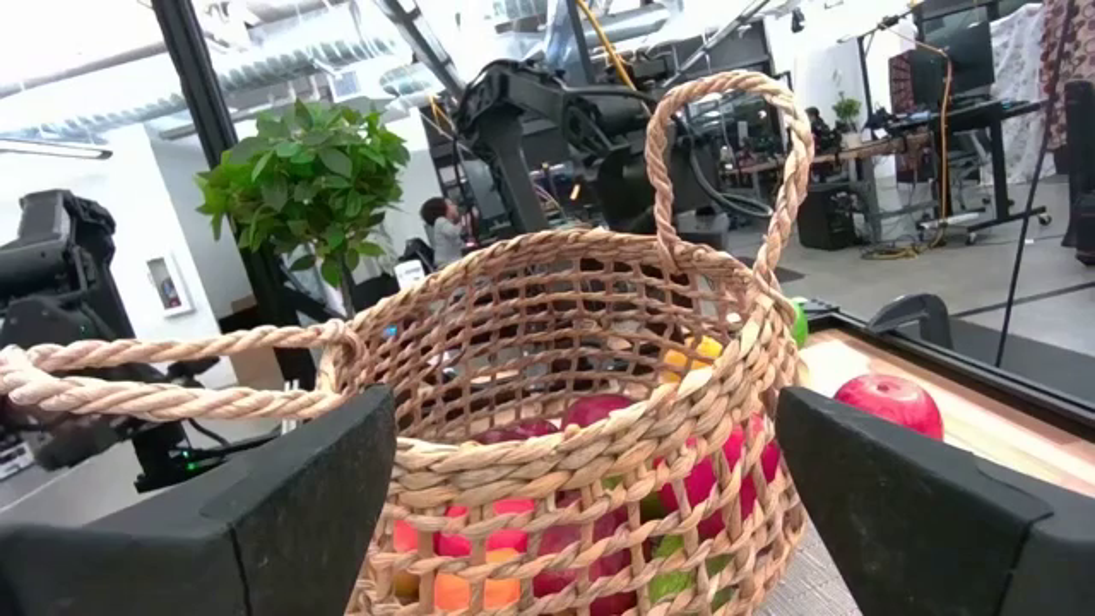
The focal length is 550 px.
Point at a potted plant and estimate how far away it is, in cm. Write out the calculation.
Location: (301, 187)
Opposite edges: (272, 247), (351, 109)
Apparent span = sqrt((351 - 272)**2 + (247 - 109)**2) = 159 px
Real span ~ 17.7 cm
Depth = focal length * real span / apparent span = 550 * 17.7 / 159 = 61.2 cm
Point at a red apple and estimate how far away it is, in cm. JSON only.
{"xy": [887, 396], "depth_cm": 39.7}
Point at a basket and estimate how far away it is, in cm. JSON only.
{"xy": [560, 300], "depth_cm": 47.3}
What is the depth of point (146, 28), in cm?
433.7
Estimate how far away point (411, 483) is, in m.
0.20
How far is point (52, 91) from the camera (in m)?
4.48
